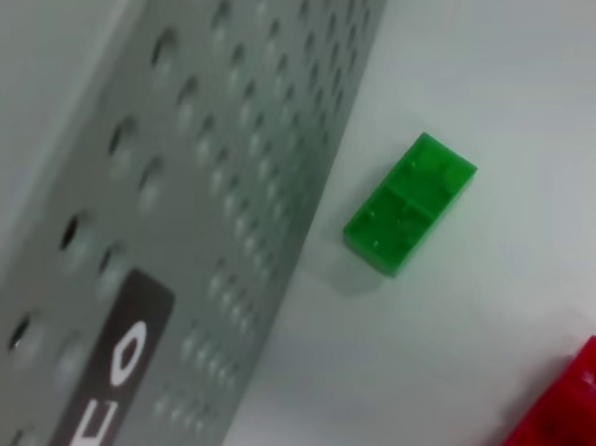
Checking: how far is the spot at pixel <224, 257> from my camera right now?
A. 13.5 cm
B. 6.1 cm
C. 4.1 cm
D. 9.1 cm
A
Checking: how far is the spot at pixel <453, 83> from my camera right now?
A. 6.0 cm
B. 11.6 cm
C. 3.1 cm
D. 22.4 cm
D
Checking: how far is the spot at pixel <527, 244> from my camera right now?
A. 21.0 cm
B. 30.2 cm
A
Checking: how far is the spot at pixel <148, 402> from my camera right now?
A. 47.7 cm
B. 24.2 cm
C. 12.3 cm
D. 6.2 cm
C
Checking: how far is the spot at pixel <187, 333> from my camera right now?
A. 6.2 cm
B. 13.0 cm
B
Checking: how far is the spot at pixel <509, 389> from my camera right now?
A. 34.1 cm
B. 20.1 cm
B
